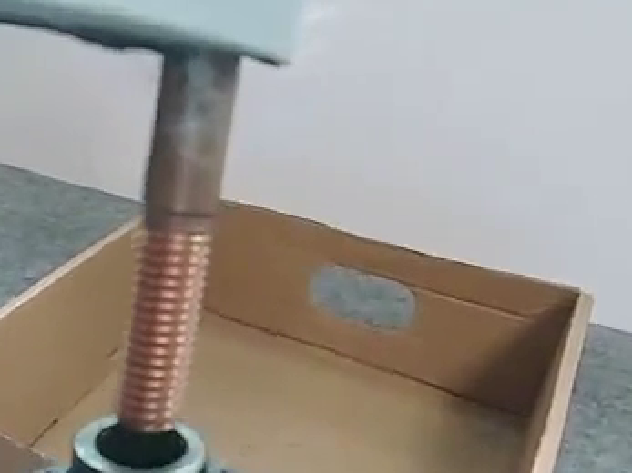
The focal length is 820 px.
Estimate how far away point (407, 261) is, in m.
0.35
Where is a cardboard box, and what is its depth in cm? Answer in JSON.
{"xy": [434, 412], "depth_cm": 36.0}
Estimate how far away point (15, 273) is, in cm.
43.4
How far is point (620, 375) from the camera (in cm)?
39.1
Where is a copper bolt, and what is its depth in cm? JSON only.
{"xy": [201, 80], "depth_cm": 9.7}
